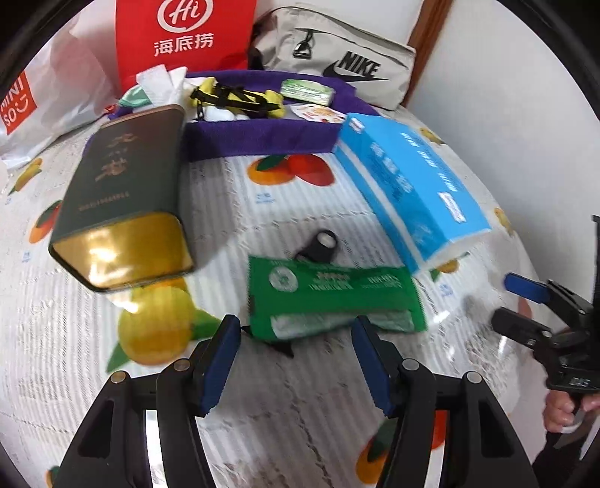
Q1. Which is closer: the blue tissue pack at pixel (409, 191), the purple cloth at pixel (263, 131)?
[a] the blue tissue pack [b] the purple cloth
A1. a

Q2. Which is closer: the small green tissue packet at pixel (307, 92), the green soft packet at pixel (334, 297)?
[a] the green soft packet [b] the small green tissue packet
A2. a

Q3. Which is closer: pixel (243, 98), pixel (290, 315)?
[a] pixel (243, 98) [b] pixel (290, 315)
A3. b

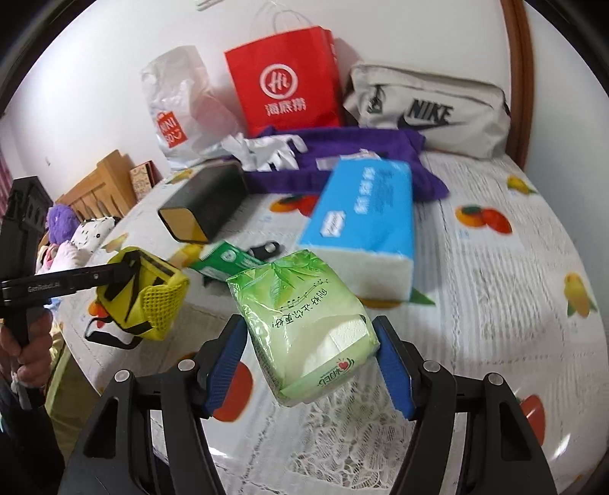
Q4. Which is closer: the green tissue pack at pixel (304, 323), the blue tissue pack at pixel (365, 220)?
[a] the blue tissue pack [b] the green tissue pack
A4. b

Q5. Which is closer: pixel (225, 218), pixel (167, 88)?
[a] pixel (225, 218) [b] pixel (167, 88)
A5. a

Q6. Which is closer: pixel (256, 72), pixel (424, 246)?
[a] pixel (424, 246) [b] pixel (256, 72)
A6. a

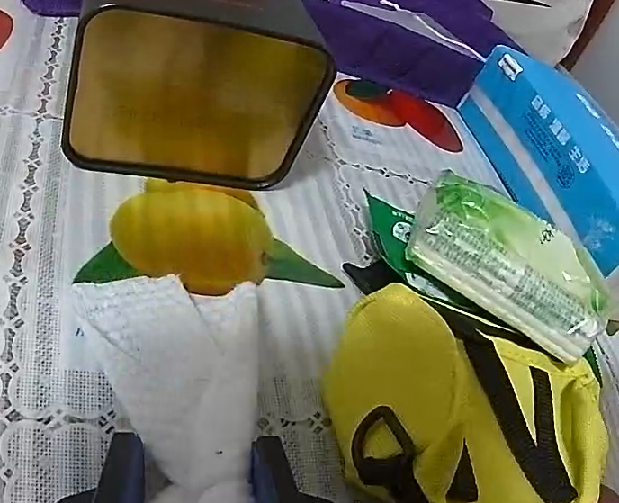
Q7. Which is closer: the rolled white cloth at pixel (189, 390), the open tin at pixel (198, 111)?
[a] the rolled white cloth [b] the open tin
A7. a

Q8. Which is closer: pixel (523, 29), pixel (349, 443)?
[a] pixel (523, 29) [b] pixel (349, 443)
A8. b

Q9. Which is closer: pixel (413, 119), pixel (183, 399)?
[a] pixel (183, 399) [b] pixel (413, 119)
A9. a

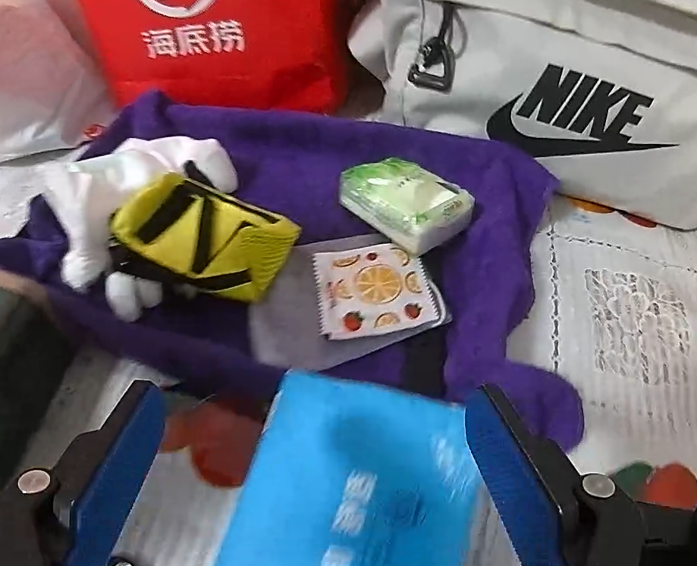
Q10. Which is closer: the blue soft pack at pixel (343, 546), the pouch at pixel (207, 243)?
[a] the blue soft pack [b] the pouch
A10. a

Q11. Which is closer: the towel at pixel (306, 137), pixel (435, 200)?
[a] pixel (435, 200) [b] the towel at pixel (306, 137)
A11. a

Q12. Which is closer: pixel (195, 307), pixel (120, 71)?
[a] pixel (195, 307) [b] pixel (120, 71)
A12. a

